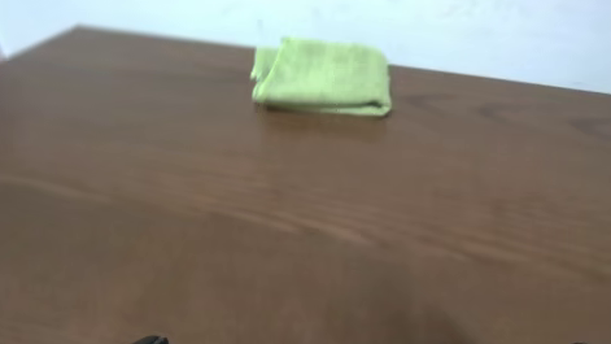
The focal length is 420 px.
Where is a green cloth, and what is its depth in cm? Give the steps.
Position in the image: (315, 75)
Edges: (253, 70), (388, 83)
Apparent size = √((388 - 253)² + (83 - 70)²) = 136 px
Actual size ≈ 15.3 cm
Distance from the camera = focal length · actual size / apparent size = 420 · 15.3 / 136 = 47.2 cm
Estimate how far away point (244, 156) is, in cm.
40.5
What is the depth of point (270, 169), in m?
0.391
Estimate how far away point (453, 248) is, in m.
0.327
